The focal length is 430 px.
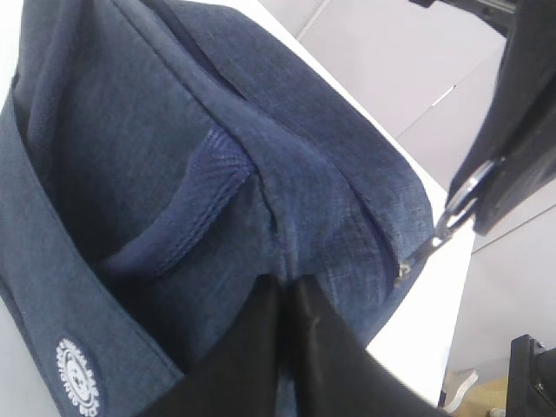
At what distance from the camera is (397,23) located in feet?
3.554

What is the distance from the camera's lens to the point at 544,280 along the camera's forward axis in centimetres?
119.0

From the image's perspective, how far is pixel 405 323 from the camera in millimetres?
478

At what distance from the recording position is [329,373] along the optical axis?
73mm

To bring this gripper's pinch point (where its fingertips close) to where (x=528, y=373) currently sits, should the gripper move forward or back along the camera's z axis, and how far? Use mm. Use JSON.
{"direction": "forward", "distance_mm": 381}

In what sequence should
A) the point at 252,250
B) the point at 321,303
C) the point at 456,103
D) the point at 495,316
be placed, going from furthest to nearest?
the point at 495,316 > the point at 456,103 > the point at 252,250 > the point at 321,303

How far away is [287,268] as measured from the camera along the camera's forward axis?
0.390 ft

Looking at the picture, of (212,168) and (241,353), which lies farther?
(212,168)

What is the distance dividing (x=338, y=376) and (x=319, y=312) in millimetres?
24

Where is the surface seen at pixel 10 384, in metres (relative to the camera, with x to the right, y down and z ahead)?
(-0.153, 0.109, 0.245)

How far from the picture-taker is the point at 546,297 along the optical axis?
1.214 metres

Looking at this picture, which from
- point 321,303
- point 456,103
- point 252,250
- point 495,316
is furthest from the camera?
point 495,316

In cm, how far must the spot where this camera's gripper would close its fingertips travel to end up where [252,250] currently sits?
1.8

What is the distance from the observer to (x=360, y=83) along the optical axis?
1202 millimetres

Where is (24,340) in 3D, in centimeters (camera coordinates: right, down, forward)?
(-15.2, 8.8, 25.9)

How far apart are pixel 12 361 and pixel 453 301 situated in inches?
19.42

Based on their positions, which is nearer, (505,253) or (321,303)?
(321,303)

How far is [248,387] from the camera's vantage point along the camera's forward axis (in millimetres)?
68

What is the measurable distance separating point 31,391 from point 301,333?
23.4 centimetres

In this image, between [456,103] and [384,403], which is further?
[456,103]

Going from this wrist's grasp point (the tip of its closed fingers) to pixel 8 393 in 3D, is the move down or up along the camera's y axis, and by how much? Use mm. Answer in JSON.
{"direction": "down", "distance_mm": 81}

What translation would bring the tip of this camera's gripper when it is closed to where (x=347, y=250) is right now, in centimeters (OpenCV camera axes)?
(1.9, -1.4, 1.1)

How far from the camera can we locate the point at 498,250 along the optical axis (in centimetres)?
121.2

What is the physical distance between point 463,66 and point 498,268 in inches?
22.90

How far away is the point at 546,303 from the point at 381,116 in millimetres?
707

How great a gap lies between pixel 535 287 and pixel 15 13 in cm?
133.6

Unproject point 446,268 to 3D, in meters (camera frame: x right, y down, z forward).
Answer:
(0.232, 0.102, 0.595)
